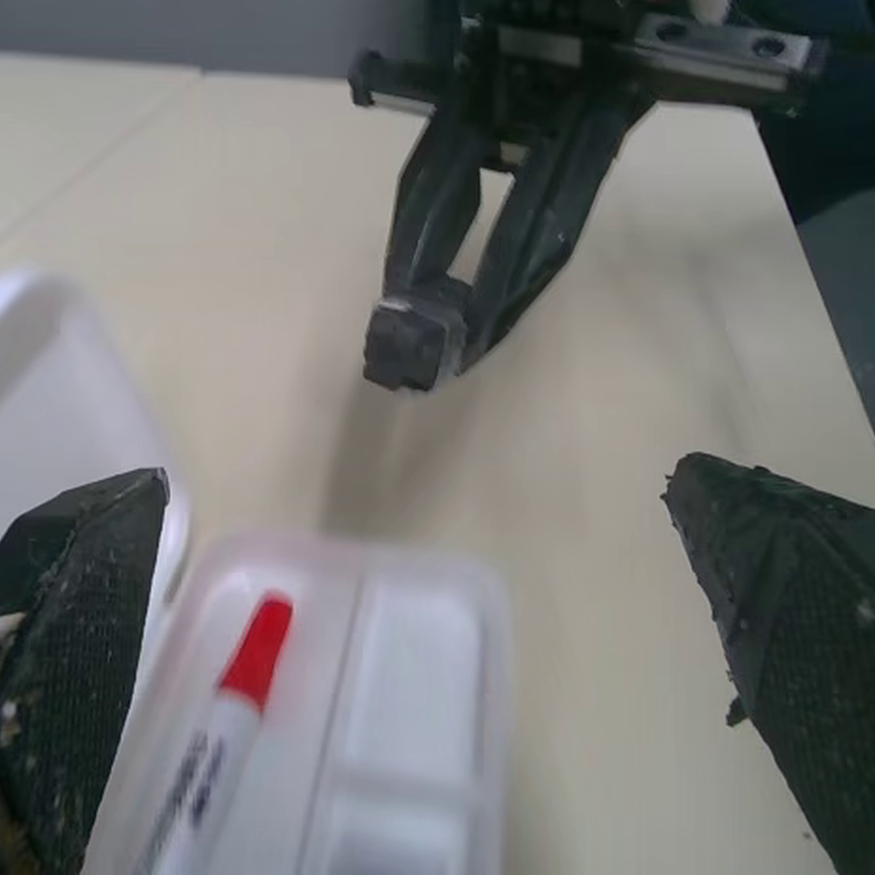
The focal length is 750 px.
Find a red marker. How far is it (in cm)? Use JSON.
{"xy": [201, 790], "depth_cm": 16.1}
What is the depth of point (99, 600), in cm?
7.8
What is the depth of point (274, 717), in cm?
18.5
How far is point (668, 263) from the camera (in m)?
0.34
